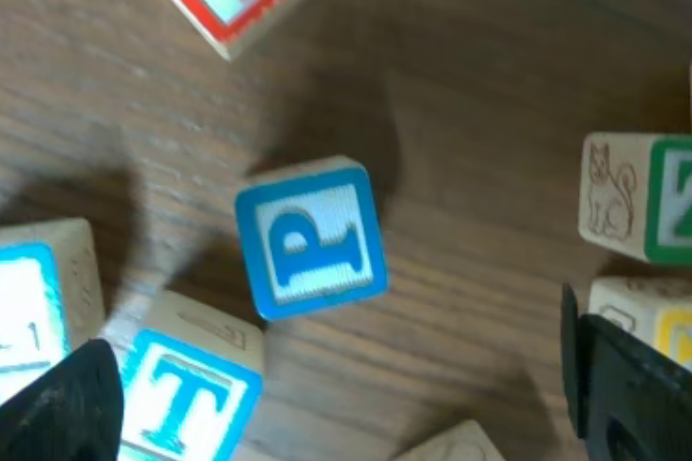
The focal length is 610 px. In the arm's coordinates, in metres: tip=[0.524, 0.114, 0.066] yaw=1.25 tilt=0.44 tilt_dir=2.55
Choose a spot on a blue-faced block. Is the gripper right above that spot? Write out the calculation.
Blue-faced block: at (304, 208)
Going straight down, the gripper lands at: (307, 317)
Gap right in the image ~ -0.001 m
Gap up in the image ~ 0.024 m
Image right, in the arm's axes = (cos(yaw), sin(yaw)) = (cos(1.25), sin(1.25)) = (0.315, 0.949)
Image up, in the arm's axes = (-sin(yaw), cos(yaw)) = (-0.949, 0.315)
Move = gap right * image right + gap up * image up = -0.001 * (0.315, 0.949) + 0.024 * (-0.949, 0.315) = (-0.023, 0.007) m
Target = tip + move = (0.524, 0.114) + (-0.023, 0.007) = (0.501, 0.121) m
Length of the move = sqrt((-0.023)**2 + 0.007**2) = 0.024 m
Lined up (within 0.02 m)? 0.024 >= 0.02, so no
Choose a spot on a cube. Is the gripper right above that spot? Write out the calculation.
Cube: at (670, 188)
Going straight down, the gripper lands at: (307, 317)
Gap right in the image ~ 0.085 m
Gap up in the image ~ 0.029 m
Image right, in the arm's axes = (cos(yaw), sin(yaw)) = (cos(1.25), sin(1.25)) = (0.315, 0.949)
Image up, in the arm's axes = (-sin(yaw), cos(yaw)) = (-0.949, 0.315)
Move = gap right * image right + gap up * image up = 0.085 * (0.315, 0.949) + 0.029 * (-0.949, 0.315) = (-0.001, 0.090) m
Target = tip + move = (0.524, 0.114) + (-0.001, 0.090) = (0.523, 0.204) m
Length of the move = sqrt((-0.001)**2 + 0.090**2) = 0.090 m
Lined up (within 0.02 m)? 0.090 >= 0.02, so no
